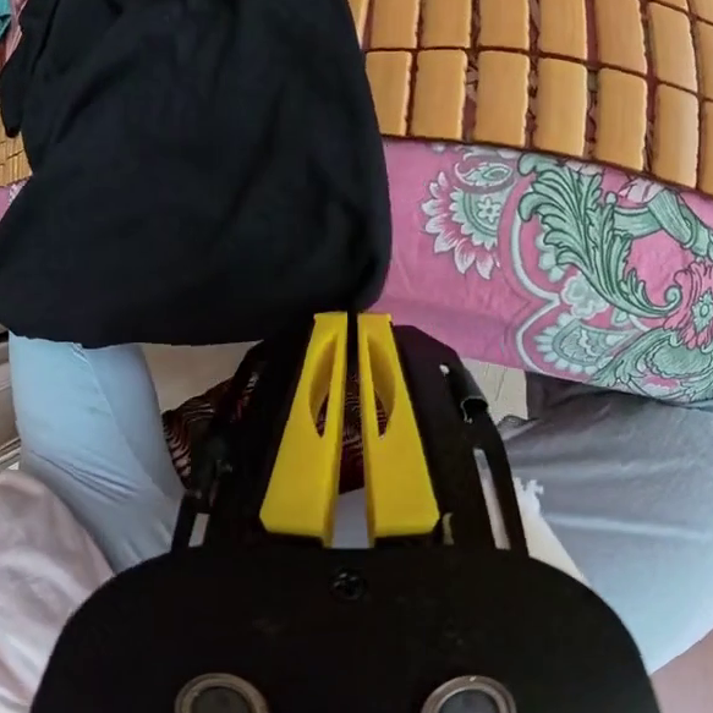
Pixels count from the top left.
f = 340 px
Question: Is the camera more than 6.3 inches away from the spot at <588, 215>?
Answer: No

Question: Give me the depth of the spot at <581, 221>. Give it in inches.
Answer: 4.1

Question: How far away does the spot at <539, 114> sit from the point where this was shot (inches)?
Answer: 3.7

